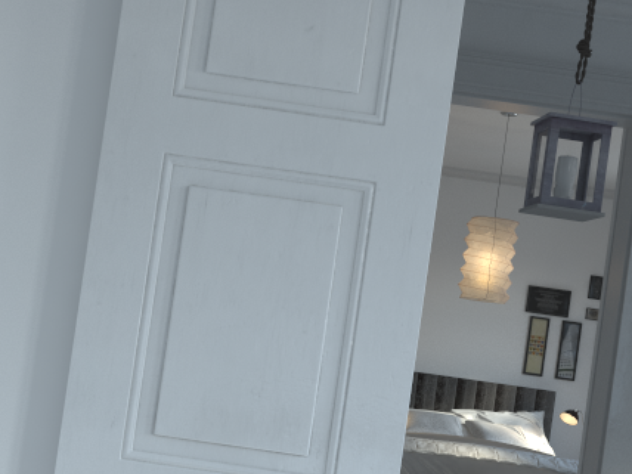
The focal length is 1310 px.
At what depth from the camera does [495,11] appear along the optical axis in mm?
5802

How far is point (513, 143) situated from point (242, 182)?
291 inches

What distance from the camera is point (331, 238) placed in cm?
257

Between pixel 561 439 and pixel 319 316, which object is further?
pixel 561 439

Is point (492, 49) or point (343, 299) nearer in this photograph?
point (343, 299)

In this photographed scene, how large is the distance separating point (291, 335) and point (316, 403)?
14 cm

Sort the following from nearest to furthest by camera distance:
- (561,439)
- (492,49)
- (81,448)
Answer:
(81,448)
(492,49)
(561,439)

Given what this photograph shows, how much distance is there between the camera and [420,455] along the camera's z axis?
9.04 m

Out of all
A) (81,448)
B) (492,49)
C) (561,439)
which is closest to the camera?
(81,448)

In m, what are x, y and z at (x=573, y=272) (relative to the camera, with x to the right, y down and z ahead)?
(2.21, 0.31, 11.42)

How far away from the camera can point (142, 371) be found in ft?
8.31

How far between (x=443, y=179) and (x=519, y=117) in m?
2.68

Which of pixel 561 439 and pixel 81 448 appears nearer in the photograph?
pixel 81 448

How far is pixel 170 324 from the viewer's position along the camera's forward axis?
100.0 inches

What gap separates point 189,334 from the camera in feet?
8.33

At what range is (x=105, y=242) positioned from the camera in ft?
8.34

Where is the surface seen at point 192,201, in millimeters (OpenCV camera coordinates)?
(-242, -69, 2560)

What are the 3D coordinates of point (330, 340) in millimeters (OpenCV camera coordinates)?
(27, 203, 2564)

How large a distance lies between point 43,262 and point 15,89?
0.35 m

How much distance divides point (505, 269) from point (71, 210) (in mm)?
6089

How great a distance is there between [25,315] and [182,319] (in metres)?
0.33

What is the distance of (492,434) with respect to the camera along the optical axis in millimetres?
10431

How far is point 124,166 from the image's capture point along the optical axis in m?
2.56
